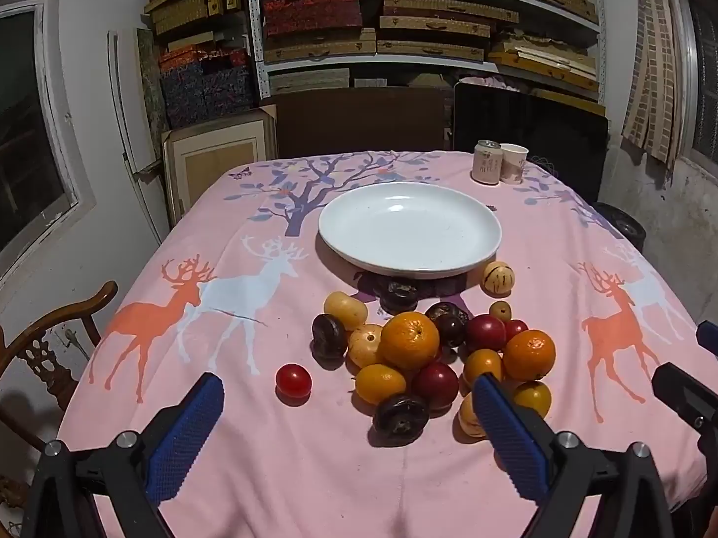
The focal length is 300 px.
Between the white plate and the paper cup, the more distant from the lens is the paper cup.
The red cherry tomato located at (x=295, y=384) is approximately 3.0 cm in width.
Of the can located at (x=487, y=163) and the red cherry tomato located at (x=295, y=384), the one in front from the camera's view is the red cherry tomato.
